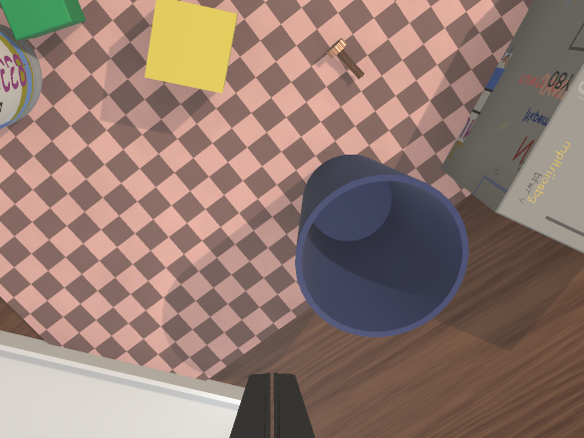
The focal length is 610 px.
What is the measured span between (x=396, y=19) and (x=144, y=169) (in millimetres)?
170

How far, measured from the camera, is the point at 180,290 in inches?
15.27

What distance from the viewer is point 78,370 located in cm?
40.0

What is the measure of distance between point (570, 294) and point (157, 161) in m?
0.282

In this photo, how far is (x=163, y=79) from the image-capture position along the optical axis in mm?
306

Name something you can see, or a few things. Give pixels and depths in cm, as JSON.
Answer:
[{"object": "cup", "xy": [377, 247], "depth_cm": 36.6}, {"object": "bolt", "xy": [344, 57], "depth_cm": 34.1}, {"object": "cube", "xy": [190, 44], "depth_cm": 30.2}, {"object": "block", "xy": [38, 0], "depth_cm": 29.9}]

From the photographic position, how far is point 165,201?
14.50 inches

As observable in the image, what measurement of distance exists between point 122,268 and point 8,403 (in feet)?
0.412

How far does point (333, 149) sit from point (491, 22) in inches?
4.51

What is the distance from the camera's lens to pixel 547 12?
0.325 metres

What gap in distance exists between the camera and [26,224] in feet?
1.202

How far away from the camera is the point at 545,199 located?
29.2 centimetres

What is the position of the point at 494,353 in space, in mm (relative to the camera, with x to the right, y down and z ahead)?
(138, 91, 423)

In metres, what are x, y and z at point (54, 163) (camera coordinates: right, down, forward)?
(-0.140, -0.033, 0.356)

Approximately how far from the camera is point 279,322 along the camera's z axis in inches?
15.75
